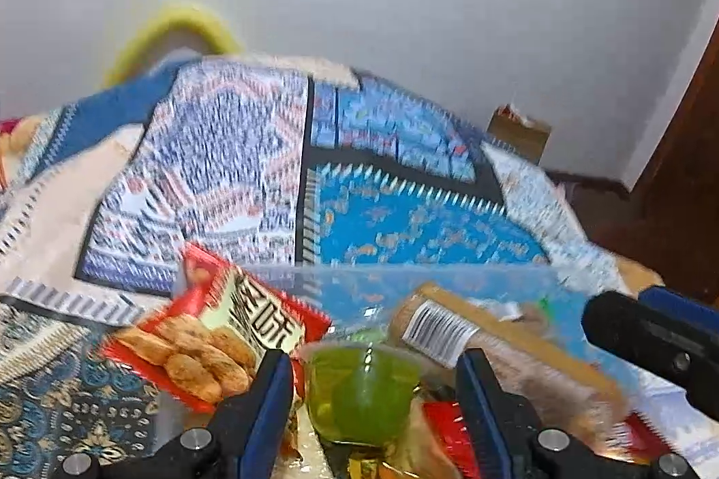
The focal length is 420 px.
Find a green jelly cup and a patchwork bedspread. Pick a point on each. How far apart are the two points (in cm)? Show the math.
Green jelly cup: pixel (359, 389), depth ~ 16.7 cm
Patchwork bedspread: pixel (260, 161), depth ~ 37.2 cm
Offset across the image ~ 17.3 cm
Depth offset = 37.2 - 16.7 = 20.5 cm
Total distance = sqrt(offset across the image**2 + depth offset**2) = sqrt(17.3**2 + 20.5**2) = 26.8 cm
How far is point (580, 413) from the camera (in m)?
0.15
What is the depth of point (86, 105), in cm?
45.1
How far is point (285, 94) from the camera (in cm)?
42.4
